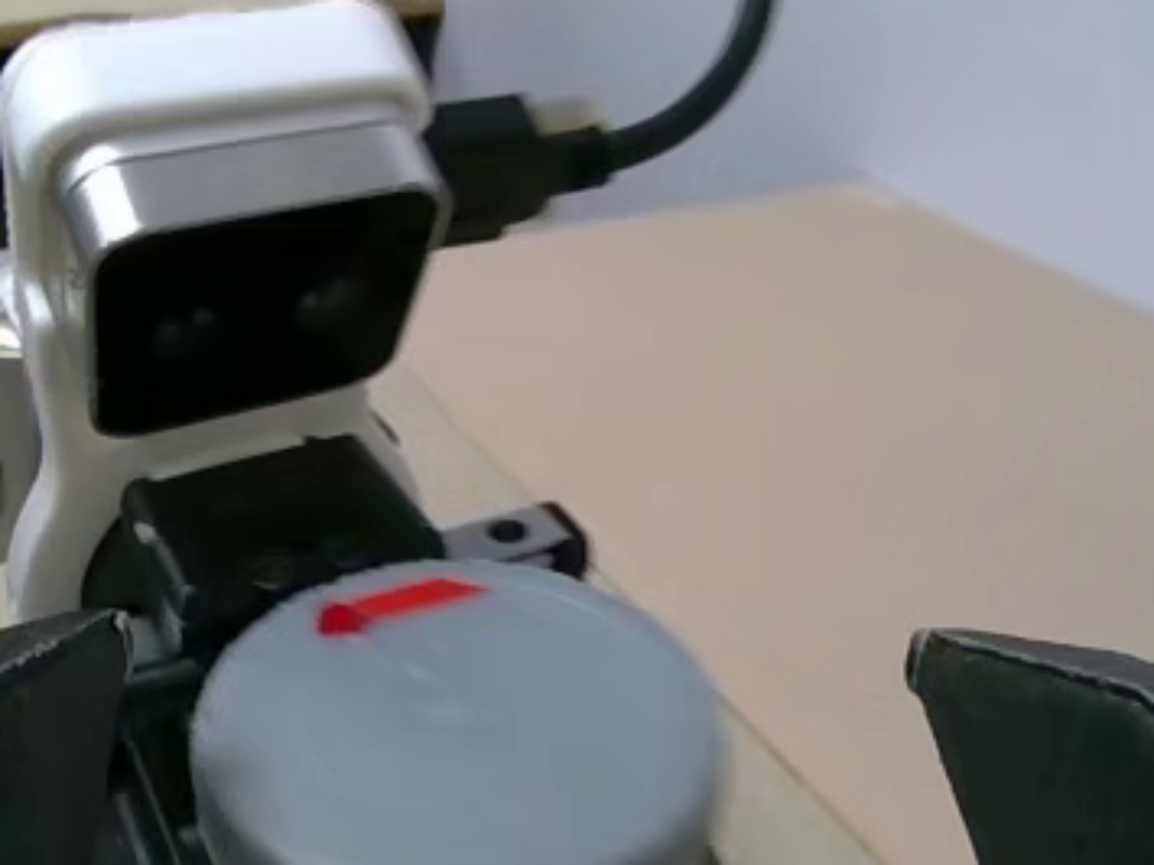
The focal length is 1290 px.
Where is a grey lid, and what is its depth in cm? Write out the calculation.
Location: (479, 778)
Edges: (193, 764), (720, 764)
Size in pixels = 720 - 193 = 527 px
Actual size: about 4.3 cm
Depth = focal length * actual size / size in pixels = 1290 * 4.3 / 527 = 10.5 cm
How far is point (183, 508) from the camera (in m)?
0.157
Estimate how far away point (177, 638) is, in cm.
14.6
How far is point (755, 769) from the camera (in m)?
0.383
